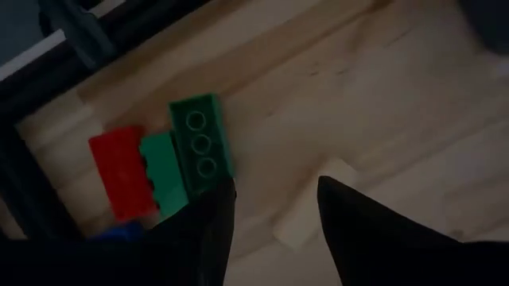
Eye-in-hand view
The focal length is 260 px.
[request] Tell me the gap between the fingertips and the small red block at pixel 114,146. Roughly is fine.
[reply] 0.13 m
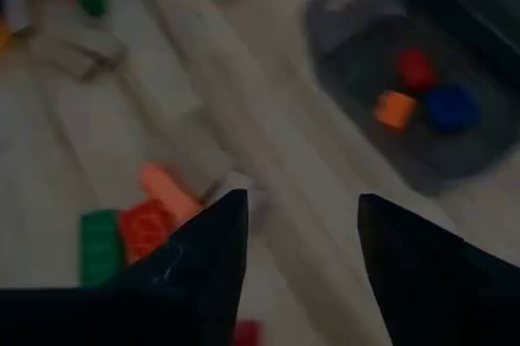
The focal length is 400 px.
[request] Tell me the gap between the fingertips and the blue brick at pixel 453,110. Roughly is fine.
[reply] 0.28 m
